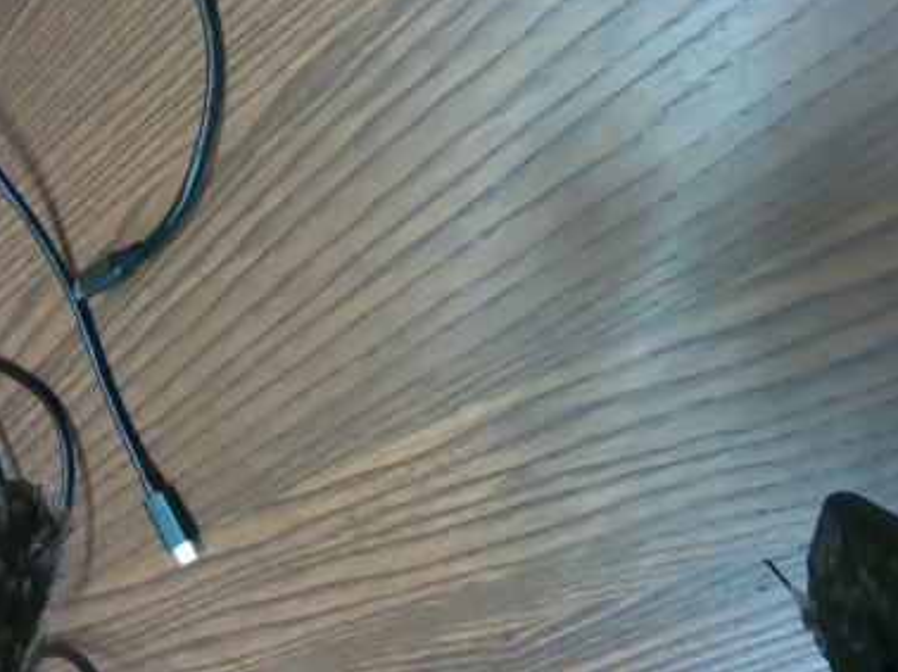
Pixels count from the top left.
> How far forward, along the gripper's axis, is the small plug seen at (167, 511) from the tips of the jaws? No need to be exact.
6 in
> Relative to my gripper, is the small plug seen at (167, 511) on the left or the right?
left
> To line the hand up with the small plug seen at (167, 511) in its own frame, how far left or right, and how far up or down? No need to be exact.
left: 4 in and down: 6 in
